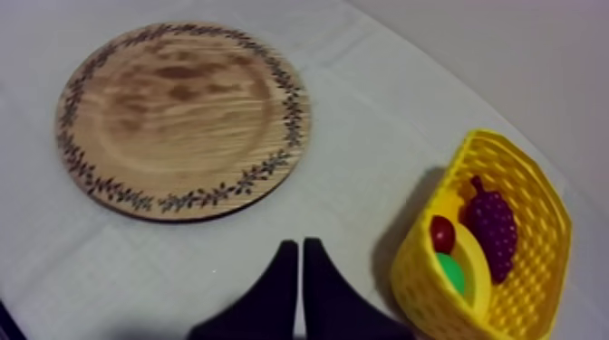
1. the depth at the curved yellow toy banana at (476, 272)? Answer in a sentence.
From the viewpoint of this photo, the curved yellow toy banana at (476, 272) is 13.5 in away.
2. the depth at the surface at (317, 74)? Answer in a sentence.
From the viewpoint of this photo, the surface at (317, 74) is 18.6 in away.
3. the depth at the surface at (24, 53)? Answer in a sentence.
From the viewpoint of this photo, the surface at (24, 53) is 13.9 in away.
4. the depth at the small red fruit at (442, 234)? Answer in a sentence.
From the viewpoint of this photo, the small red fruit at (442, 234) is 13.5 in away.
